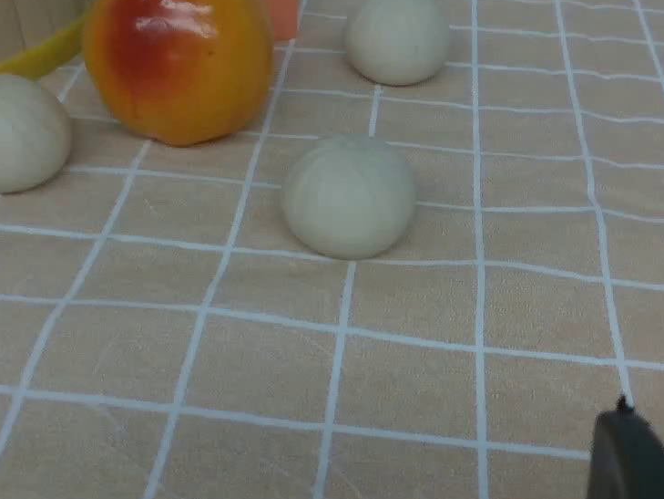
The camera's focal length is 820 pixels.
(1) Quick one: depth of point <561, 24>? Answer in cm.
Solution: Roughly 47.2 cm from the viewpoint.
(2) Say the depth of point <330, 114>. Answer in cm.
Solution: Looks like 39.2 cm.
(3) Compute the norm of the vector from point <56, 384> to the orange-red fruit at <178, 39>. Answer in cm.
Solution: That's roughly 14.4 cm.
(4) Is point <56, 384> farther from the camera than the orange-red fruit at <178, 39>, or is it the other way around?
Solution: The orange-red fruit at <178, 39> is farther.
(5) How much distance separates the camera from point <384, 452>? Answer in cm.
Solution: Somewhere near 25.3 cm.
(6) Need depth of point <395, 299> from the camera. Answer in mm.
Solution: I'd say 302 mm.
